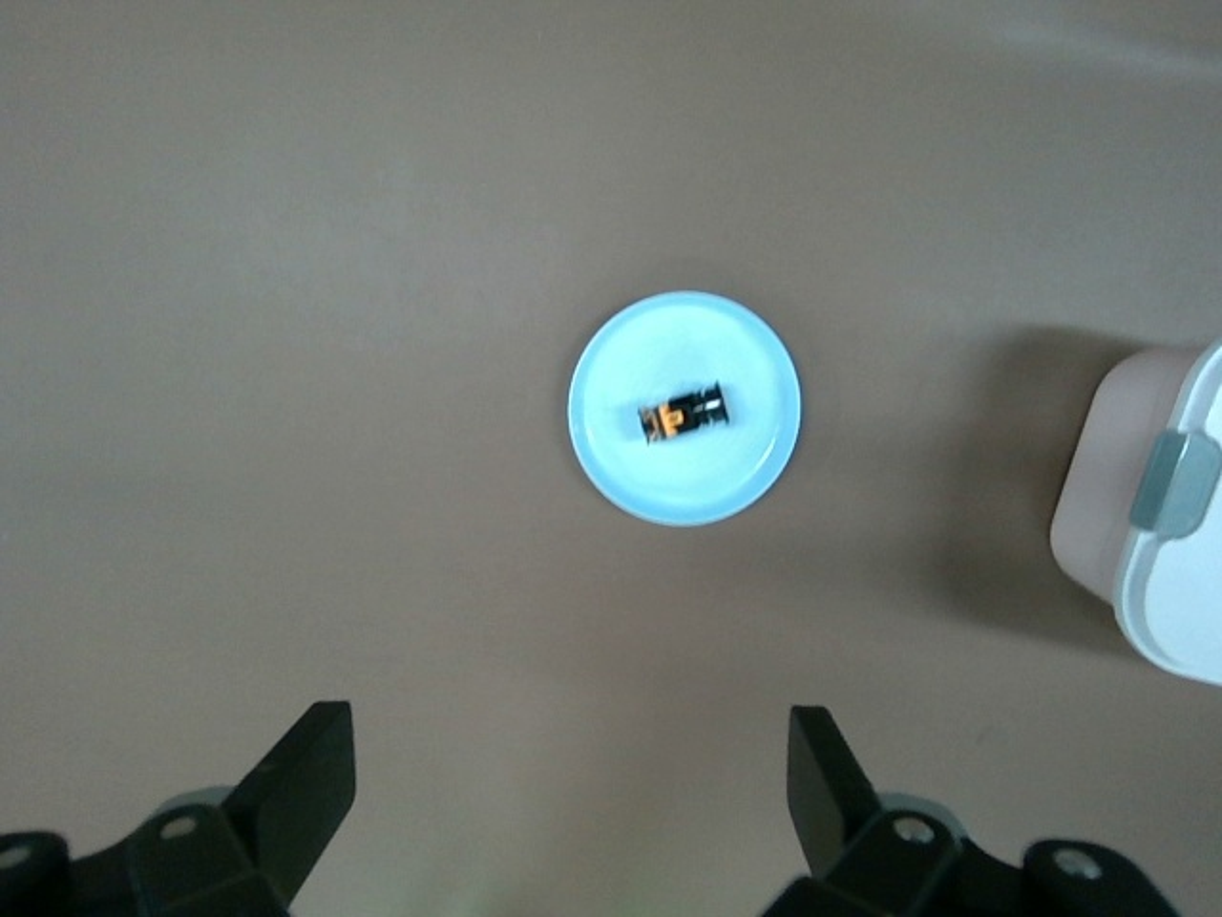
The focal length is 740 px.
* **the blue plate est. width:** 18.4 centimeters.
